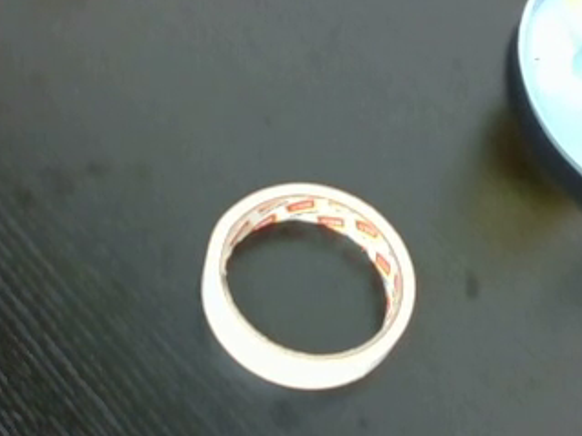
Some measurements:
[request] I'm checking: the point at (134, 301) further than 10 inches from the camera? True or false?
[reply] true
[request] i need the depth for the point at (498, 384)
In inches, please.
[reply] 19.2 inches
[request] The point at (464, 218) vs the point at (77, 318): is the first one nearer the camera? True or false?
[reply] false
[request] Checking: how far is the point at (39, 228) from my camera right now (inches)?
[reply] 18.8 inches
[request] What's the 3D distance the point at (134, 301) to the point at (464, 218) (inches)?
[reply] 6.6 inches
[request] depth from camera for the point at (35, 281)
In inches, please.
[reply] 18.2 inches
